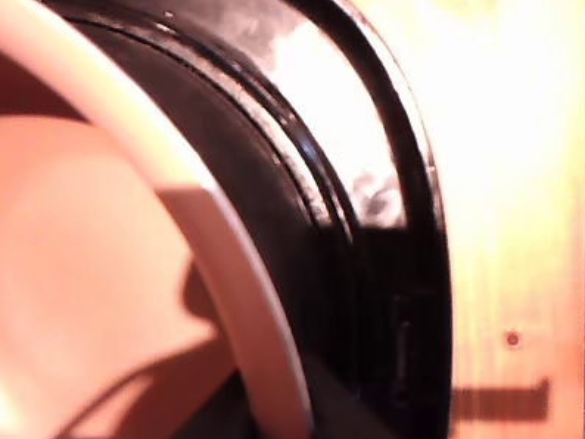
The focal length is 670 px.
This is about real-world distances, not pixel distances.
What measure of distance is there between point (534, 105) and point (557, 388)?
0.133 meters

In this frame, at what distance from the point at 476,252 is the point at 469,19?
0.109 meters

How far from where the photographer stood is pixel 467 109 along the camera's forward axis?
1.051 ft

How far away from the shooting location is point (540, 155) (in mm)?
319

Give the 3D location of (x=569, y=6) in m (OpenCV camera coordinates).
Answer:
(0.126, -0.098, 0.315)

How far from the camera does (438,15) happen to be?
319mm

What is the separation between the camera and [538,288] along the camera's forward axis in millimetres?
321

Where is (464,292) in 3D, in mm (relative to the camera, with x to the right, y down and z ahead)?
(82, 35, 323)

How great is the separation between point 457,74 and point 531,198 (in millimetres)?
67

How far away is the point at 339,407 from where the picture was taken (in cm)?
10.6

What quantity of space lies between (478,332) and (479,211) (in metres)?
0.057

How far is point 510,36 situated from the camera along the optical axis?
1.041 feet

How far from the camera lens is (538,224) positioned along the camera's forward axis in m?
0.320

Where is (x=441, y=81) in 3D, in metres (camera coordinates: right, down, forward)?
(0.070, -0.065, 0.321)

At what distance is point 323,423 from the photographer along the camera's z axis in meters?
0.101

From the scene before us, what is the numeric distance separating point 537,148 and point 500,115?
0.023m

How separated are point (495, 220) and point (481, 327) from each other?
0.051 meters

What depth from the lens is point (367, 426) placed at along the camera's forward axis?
99 mm
